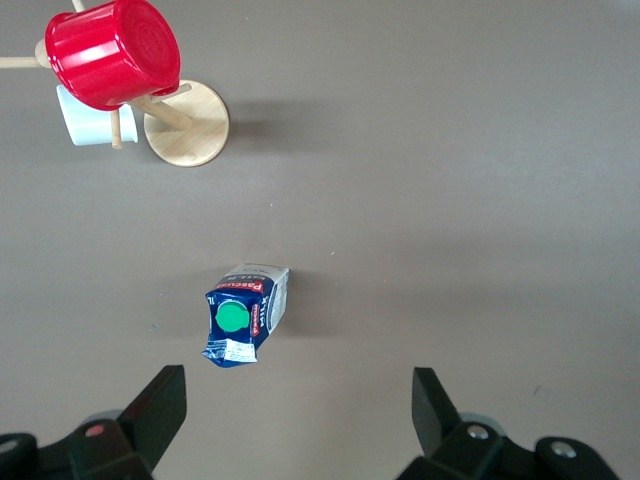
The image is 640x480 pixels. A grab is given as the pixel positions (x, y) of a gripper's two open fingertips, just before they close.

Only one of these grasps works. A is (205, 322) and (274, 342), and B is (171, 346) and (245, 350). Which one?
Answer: A

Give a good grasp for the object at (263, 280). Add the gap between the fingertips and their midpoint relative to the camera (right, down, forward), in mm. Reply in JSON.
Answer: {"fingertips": [[203, 327], [276, 315]], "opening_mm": 86, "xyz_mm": [-95, 88, 442]}

